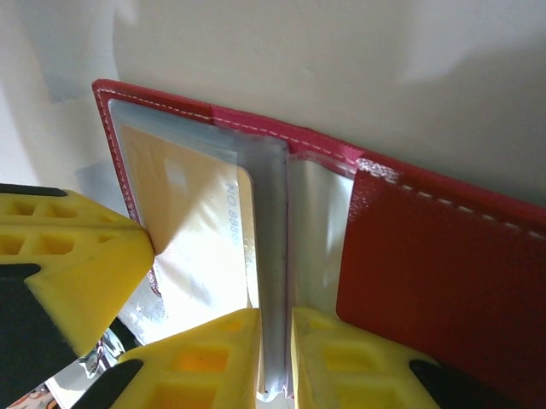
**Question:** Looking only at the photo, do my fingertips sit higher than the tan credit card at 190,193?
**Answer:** no

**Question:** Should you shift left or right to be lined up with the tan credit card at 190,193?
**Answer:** left

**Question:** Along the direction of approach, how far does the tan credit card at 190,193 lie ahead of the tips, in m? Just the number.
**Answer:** 0.012

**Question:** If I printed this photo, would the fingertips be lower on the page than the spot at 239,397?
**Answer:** no

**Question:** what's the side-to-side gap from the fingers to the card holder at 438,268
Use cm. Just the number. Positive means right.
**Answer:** +2.7

